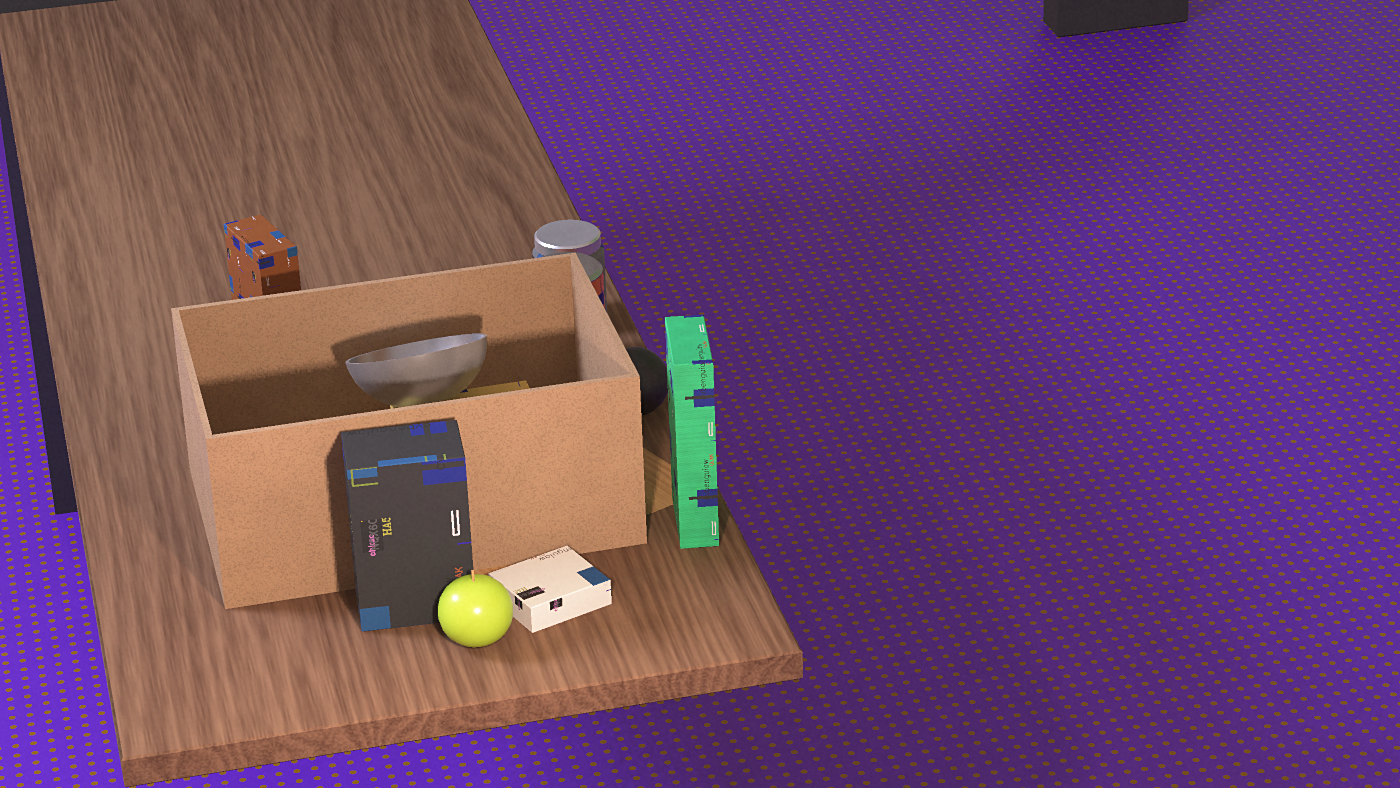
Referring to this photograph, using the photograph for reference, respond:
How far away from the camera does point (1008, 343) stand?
194.66 inches

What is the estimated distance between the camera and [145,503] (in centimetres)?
315.4

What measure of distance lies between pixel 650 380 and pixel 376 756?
992 millimetres

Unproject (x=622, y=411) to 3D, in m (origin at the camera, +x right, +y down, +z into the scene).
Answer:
(-0.068, 0.015, 2.993)

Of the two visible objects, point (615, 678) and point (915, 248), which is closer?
point (615, 678)

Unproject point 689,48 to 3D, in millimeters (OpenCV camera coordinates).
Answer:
(-18, -605, 5968)

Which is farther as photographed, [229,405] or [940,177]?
[940,177]

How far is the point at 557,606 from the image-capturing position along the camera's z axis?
115.65 inches

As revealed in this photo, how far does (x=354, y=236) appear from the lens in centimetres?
364.9

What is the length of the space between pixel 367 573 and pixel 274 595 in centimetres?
11.7

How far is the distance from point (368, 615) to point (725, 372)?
1994 millimetres

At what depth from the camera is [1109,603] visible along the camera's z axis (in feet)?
14.134

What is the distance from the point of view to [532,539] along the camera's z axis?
9.940 ft

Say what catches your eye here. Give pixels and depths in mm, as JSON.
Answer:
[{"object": "box", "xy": [692, 431], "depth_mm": 2995}]

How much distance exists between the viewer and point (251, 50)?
13.521 feet

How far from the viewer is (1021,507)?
14.852ft

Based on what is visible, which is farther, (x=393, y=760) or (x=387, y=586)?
(x=393, y=760)

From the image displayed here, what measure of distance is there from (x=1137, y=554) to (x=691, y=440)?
1.534m
